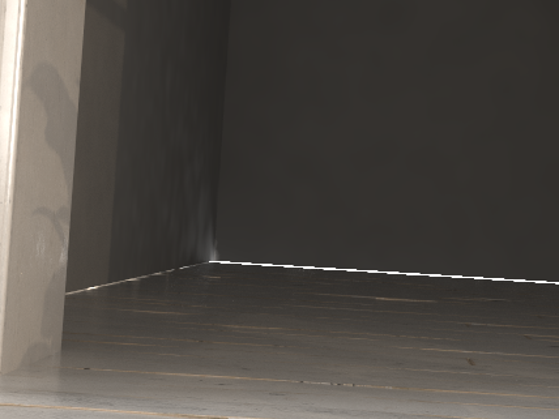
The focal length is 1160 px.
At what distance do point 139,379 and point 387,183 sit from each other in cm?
601

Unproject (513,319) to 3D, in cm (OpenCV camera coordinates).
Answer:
(89, 42, 433)

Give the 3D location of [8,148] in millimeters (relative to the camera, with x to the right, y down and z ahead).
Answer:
(-505, -116, 2206)

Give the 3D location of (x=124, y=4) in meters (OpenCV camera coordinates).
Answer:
(-0.66, -0.87, 4.96)

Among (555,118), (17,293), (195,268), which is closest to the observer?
(17,293)

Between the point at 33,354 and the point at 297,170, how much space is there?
5.86 m

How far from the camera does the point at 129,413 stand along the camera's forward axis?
1.87 metres

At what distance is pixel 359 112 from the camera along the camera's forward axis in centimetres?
818

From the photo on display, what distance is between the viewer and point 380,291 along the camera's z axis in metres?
5.64

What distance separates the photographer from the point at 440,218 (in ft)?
26.6

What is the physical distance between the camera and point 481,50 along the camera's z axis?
8.11 meters

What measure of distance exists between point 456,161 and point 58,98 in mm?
5915

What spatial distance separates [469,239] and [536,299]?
238cm

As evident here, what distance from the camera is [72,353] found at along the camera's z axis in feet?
8.49

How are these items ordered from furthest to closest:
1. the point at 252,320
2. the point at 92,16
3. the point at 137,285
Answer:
the point at 137,285 > the point at 92,16 > the point at 252,320

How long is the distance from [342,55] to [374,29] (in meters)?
0.29

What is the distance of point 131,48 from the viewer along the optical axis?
5145 mm

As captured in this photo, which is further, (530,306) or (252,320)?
(530,306)

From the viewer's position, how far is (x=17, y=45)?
2.21 meters

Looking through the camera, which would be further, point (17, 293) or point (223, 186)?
point (223, 186)

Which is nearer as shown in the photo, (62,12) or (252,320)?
(62,12)

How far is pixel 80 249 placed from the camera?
14.8ft

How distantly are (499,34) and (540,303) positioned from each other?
3.19 m
